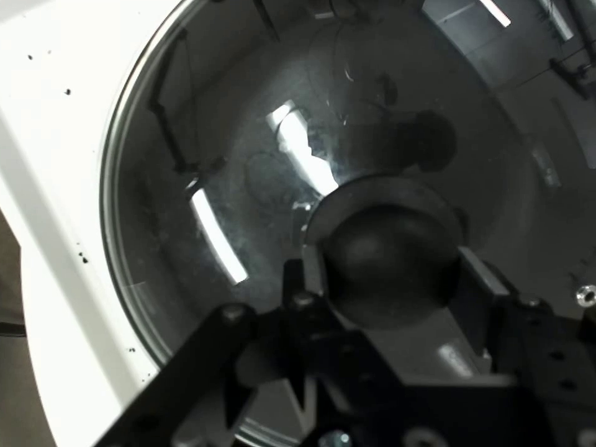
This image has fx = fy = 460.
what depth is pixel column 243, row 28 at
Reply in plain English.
Depth: 22.5 centimetres.
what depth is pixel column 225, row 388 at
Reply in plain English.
Depth: 9.7 centimetres.
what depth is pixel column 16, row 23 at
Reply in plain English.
Depth: 30.9 centimetres.
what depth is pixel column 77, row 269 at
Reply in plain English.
Depth: 36.0 centimetres.
